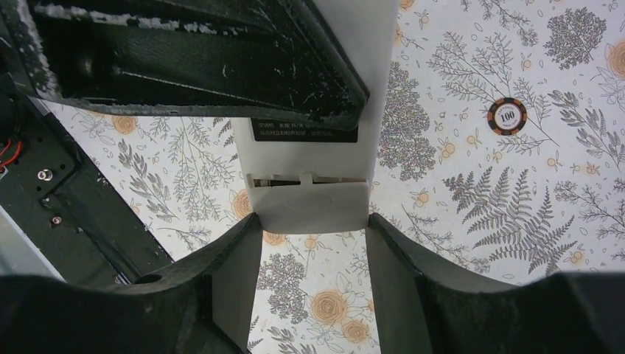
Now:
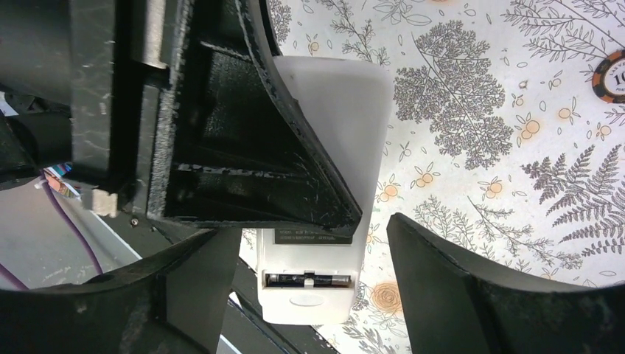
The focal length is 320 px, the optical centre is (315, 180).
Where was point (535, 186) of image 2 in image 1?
[453, 198]
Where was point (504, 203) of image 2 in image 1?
[430, 211]
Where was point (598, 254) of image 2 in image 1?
[501, 258]
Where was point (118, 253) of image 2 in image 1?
[20, 261]
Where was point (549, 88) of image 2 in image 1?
[460, 119]
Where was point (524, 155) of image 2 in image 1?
[444, 171]
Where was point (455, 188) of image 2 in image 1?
[391, 196]
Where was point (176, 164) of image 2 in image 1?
moved
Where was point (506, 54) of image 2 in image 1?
[430, 90]
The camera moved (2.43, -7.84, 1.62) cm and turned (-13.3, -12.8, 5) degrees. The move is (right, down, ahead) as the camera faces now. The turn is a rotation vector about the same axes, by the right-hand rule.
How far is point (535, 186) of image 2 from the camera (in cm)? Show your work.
Same point in image 1: (453, 198)
Lens distortion: small
Corrected for the turn = (453, 198) rotated by (13.3, 12.8, -5) degrees = (551, 102)
Shift in y = 102 - 186 = -84 px
Pixels from centre = 102 - 180 = -78 px
Depth = (focal length * move down - pixels from centre * move ahead) / shift = (320 * (-7.84) - (-78) * 1.62) / (-84) = (-2508.8 - (-126.36)) / (-84) = -2382.44 / (-84) = 28.4 cm
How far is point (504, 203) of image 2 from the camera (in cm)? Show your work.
Same point in image 1: (430, 211)
Lens distortion: small
Corrected for the turn = (430, 211) rotated by (13.3, 12.8, -5) degrees = (520, 120)
Shift in y = 120 - 203 = -83 px
Pixels from centre = 120 - 180 = -60 px
Depth = (focal length * move down - pixels from centre * move ahead) / shift = (320 * (-7.84) - (-60) * 1.62) / (-83) = (-2508.8 - (-97.2)) / (-83) = -2411.6 / (-83) = 29.1 cm
